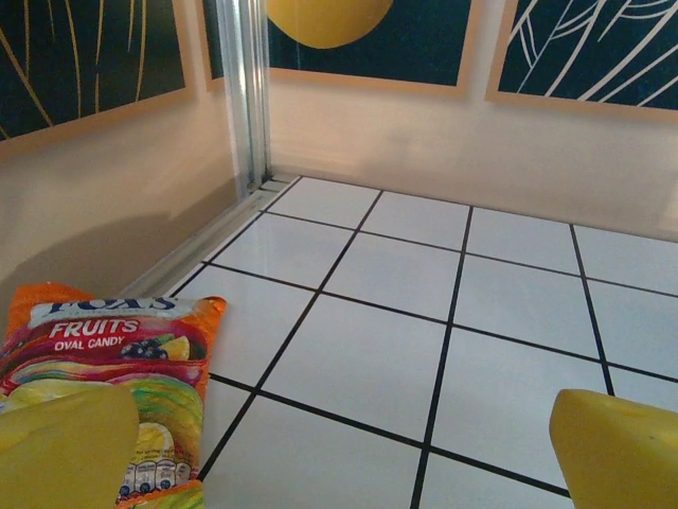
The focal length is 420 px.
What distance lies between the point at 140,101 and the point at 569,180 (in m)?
0.428

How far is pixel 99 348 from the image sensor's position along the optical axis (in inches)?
8.58

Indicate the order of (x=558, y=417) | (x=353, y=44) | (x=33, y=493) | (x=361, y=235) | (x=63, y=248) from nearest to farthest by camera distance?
(x=33, y=493) → (x=558, y=417) → (x=63, y=248) → (x=361, y=235) → (x=353, y=44)

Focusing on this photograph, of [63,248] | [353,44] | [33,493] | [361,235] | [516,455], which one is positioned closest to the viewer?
[33,493]

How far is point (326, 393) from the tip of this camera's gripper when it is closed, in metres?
0.155

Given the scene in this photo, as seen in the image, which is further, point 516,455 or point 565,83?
point 565,83

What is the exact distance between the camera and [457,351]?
0.896 ft

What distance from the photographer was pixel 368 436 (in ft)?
0.723

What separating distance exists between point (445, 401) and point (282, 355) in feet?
0.336

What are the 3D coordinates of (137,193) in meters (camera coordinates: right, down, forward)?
(-0.184, -0.058, 0.384)

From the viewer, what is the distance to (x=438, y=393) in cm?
24.5

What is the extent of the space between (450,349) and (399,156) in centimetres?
27.7

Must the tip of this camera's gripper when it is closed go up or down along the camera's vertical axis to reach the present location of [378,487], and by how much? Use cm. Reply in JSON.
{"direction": "down", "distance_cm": 7.5}

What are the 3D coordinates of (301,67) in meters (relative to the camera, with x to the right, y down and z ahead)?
(-0.041, -0.217, 0.477)

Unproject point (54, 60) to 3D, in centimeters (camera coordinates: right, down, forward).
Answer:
(-19.5, -13.5, 28.7)

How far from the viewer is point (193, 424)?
0.655 feet

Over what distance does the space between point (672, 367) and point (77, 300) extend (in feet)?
1.255

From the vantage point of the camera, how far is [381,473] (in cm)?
20.4

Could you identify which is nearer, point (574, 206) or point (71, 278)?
point (71, 278)

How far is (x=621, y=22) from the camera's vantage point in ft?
1.197

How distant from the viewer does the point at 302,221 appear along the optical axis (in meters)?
0.414

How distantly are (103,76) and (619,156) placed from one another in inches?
18.67

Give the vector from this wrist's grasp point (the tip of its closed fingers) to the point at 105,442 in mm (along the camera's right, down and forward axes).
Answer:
(-48, 3, -11)

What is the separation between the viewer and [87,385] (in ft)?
0.662

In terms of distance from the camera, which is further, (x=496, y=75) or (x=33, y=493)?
(x=496, y=75)

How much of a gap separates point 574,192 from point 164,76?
428mm

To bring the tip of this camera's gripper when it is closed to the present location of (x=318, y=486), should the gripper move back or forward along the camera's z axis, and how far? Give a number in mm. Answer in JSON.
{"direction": "forward", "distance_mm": 104}
